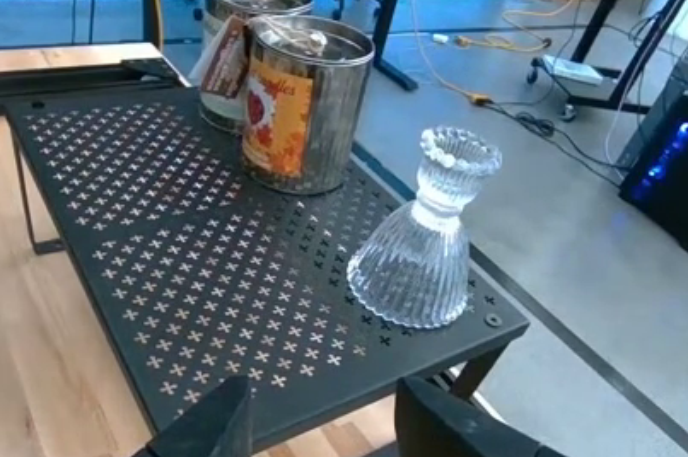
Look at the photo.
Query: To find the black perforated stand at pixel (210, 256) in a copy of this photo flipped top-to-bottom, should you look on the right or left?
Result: Left.
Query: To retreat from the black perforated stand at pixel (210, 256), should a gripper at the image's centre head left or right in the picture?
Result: Right.
